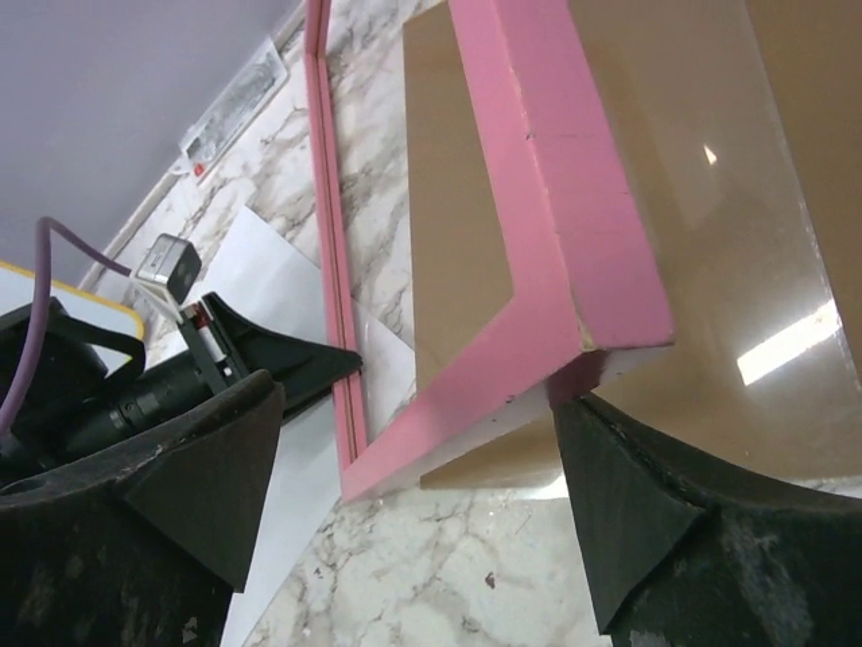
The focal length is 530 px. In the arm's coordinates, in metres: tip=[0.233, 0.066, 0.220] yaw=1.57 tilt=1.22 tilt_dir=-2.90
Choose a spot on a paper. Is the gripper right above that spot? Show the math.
Paper: at (259, 272)
Spot straight below the gripper: (433, 400)
Error right in the picture ~ -0.329 m
Error up in the picture ~ 0.177 m
Picture right, in the arm's axes = (cos(yaw), sin(yaw)) = (cos(1.57), sin(1.57)) = (0.001, 1.000)
Picture up, in the arm's axes = (-sin(yaw), cos(yaw)) = (-1.000, 0.001)
Move = error right * picture right + error up * picture up = -0.329 * (0.001, 1.000) + 0.177 * (-1.000, 0.001) = (-0.177, -0.329) m
Goal = tip + move = (0.233, 0.066) + (-0.177, -0.329) = (0.056, -0.263) m
Length of the move = sqrt((-0.177)**2 + (-0.329)**2) = 0.374 m
Lined up (within 0.02 m)? 0.374 >= 0.02, so no
